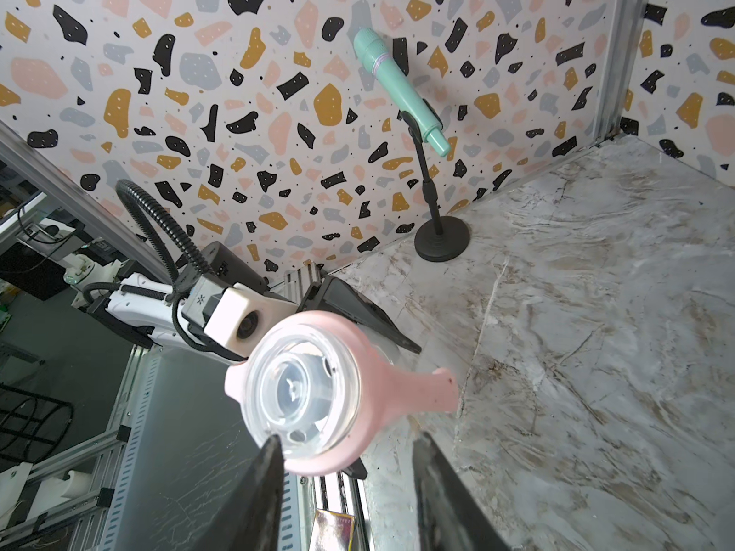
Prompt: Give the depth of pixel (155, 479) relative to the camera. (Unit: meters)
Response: approximately 0.579 m

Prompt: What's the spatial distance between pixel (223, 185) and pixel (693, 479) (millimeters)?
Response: approximately 789 mm

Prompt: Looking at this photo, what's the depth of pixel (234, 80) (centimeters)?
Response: approximately 50.2 cm

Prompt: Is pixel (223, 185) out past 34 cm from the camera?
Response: yes

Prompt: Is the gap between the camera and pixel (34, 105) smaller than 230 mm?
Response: no

